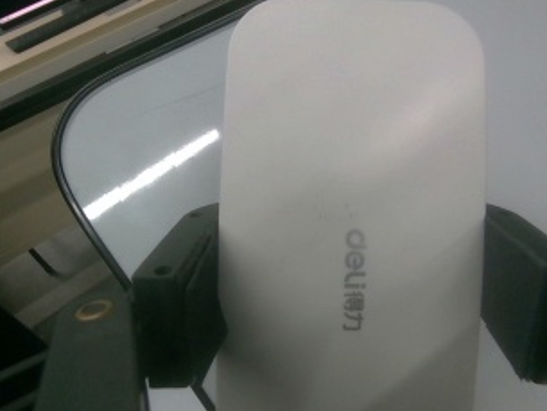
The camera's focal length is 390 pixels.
Operator: dist the eraser at (350, 223) to point (126, 122)?
Robot: 0.099 m
Operator: depth of the eraser at (350, 223)
Robot: 0.080 m
Operator: how far is point (264, 225) from point (282, 392) in real life
Robot: 0.035 m
Operator: Point (126, 122) and point (465, 167): which is further from the camera?
Robot: point (126, 122)
Operator: i need the depth for point (467, 160)
Robot: 0.080 m
Operator: farther from camera: point (282, 392) than point (131, 187)? Reply YES or NO.
Robot: NO
Operator: From point (131, 187), how far is point (465, 167)?
Robot: 0.111 m
Operator: Say the depth of point (379, 203).
Robot: 0.080 m
